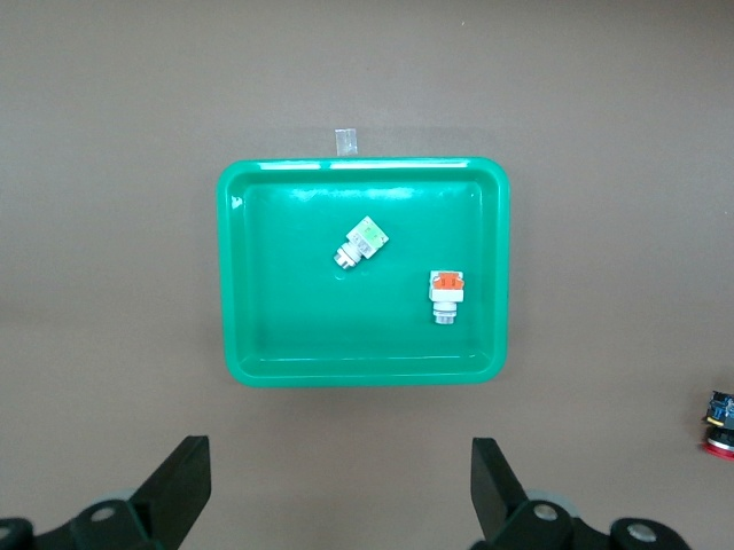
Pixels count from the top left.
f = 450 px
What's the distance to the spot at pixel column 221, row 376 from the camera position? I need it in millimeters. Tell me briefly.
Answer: Depth: 552 mm.
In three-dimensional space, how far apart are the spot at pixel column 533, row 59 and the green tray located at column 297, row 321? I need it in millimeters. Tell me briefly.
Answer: About 415 mm apart.
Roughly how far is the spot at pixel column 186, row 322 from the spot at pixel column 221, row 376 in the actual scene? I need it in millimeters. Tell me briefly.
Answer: Roughly 80 mm in a straight line.
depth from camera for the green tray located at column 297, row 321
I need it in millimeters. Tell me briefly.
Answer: Maybe 543 mm.
